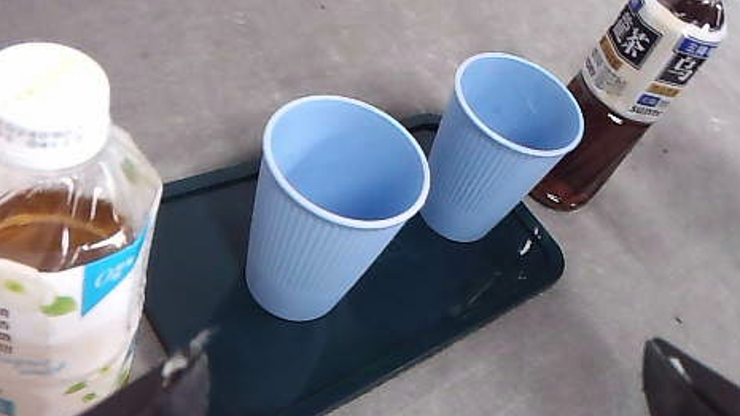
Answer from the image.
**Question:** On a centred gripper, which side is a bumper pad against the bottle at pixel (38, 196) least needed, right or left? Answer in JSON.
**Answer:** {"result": "right"}

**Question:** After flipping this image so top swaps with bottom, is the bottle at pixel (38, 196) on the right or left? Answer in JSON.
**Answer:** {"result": "left"}

